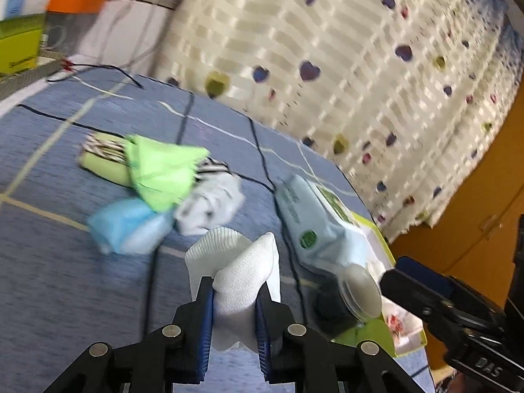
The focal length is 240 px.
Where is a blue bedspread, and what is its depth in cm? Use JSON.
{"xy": [29, 291], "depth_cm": 12.4}
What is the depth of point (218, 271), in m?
0.109
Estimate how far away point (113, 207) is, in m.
0.185
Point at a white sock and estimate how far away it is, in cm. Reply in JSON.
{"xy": [239, 265], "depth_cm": 10.6}
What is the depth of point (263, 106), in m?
0.627
